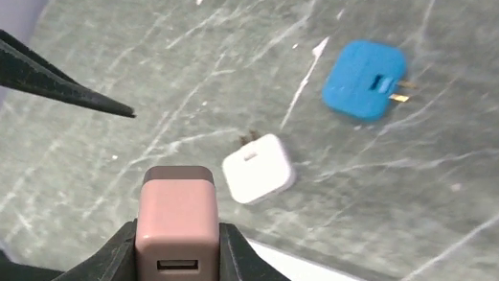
Prompt: Would the brown USB adapter located at (178, 219) need a longer hook than the blue two-pin plug to pull it in to the camera?
Response: no

Prompt: Looking at this photo, which side of the blue two-pin plug holds the brown USB adapter located at (178, 219), right or left?
Response: left

Prompt: If the brown USB adapter located at (178, 219) were stacked directly on top of the blue two-pin plug, which way would the brown USB adapter located at (178, 219) have to shift sideways in the image: left or right?
Response: right

Prompt: Suppose the wrist-camera picture is spun 180 degrees. Of the blue two-pin plug or the white adapter located at (258, 169), which ends up closer to the image's bottom?
Response: the blue two-pin plug

Prompt: If the blue two-pin plug were perfectly sharp in this shot, would any blur on the brown USB adapter located at (178, 219) come from it being behind the focus or in front of the focus?
Response: in front of the focus

